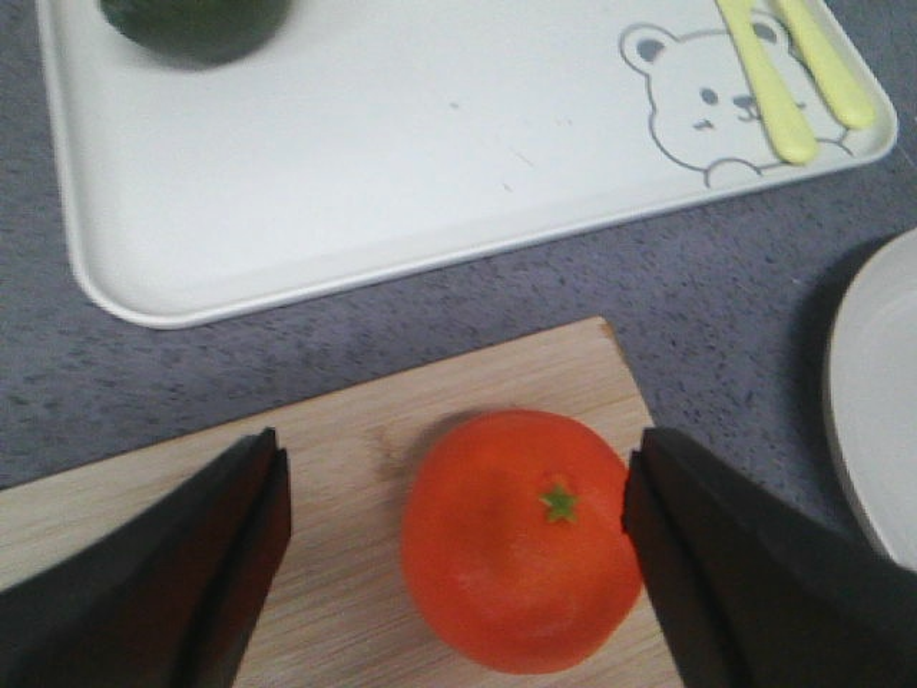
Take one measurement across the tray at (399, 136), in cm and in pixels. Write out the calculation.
Real size ≈ 34.8 cm
Opposite edges: (58, 164), (861, 164)
Size in pixels = 861 − 58 = 803 px
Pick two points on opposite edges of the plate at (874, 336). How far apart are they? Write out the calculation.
Real size ≈ 11.3 cm
Opposite edges: (871, 258), (871, 541)
Size in pixels = 541 − 258 = 283 px
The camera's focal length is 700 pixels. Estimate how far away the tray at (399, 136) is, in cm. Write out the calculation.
Distance = focal length × real size / size in pixels = 700 × 34.8 / 803 = 30.3 cm
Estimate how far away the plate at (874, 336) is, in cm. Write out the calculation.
Distance = focal length × real size / size in pixels = 700 × 11.3 / 283 = 28.0 cm
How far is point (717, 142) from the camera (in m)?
0.337
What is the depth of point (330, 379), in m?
0.260
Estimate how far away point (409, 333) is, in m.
0.273
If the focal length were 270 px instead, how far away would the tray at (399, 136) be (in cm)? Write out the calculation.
Distance = focal length × real size / size in pixels = 270 × 34.8 / 803 = 11.7 cm
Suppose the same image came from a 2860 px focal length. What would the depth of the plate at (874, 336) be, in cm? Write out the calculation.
Distance = focal length × real size / size in pixels = 2860 × 11.3 / 283 = 114.2 cm
